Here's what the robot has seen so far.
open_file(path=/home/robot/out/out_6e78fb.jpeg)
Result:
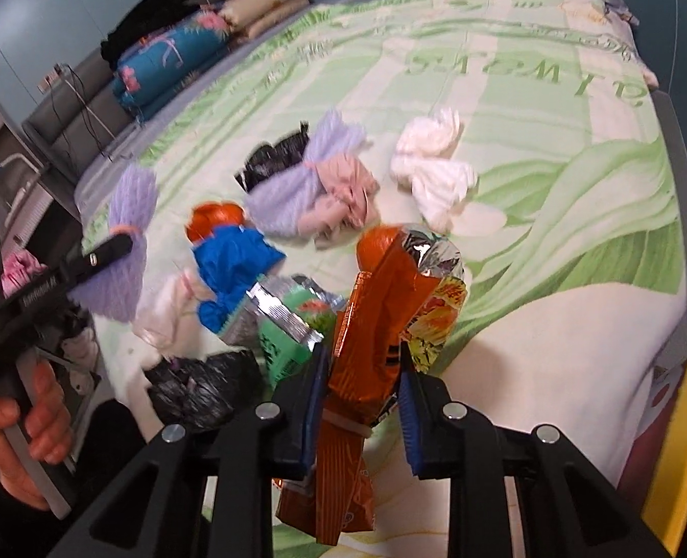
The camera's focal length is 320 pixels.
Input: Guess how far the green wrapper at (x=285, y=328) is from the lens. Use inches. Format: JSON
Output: {"estimate_in": 7.1}
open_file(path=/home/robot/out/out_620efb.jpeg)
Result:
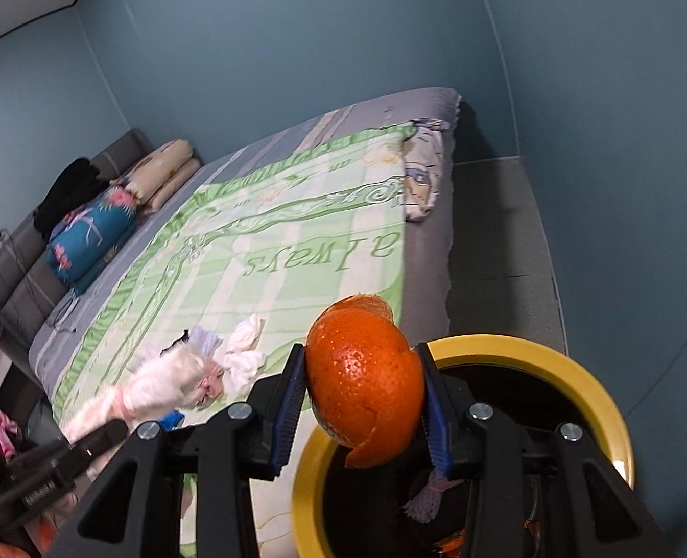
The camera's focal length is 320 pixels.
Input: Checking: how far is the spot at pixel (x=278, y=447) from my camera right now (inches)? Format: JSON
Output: {"estimate_in": 2.8}
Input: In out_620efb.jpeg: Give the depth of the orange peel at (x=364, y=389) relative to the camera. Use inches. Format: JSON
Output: {"estimate_in": 3.5}
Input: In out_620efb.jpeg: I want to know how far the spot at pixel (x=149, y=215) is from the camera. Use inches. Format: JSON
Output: {"estimate_in": 67.4}
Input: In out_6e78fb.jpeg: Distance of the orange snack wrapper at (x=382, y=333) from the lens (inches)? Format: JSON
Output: {"estimate_in": 3.8}
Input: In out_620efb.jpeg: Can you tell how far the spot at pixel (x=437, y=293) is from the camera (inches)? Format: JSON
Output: {"estimate_in": 21.6}
